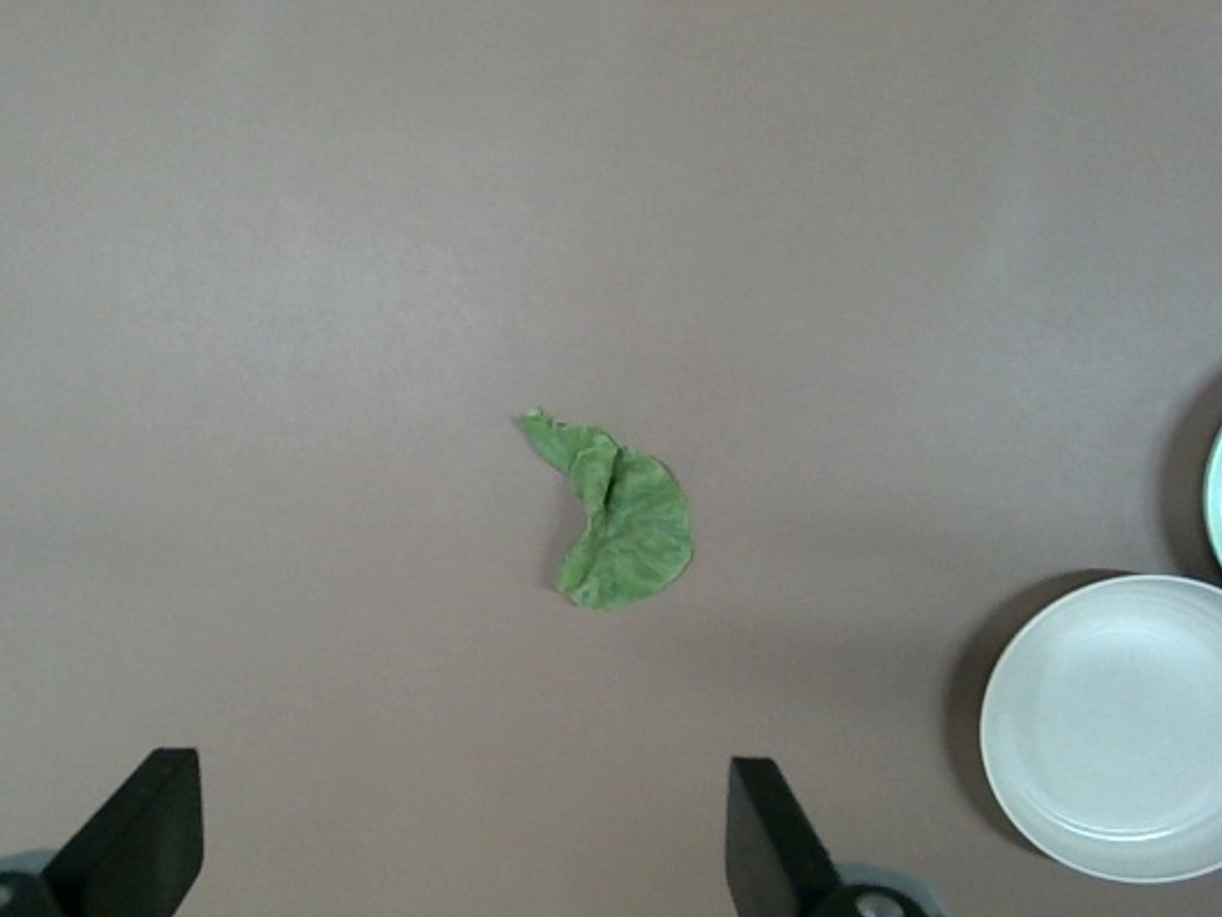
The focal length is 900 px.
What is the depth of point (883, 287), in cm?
57.9
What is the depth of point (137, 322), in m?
0.626
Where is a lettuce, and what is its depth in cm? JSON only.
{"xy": [620, 518], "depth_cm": 59.7}
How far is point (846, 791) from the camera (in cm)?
60.3
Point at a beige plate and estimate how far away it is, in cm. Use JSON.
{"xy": [1128, 726], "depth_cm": 57.7}
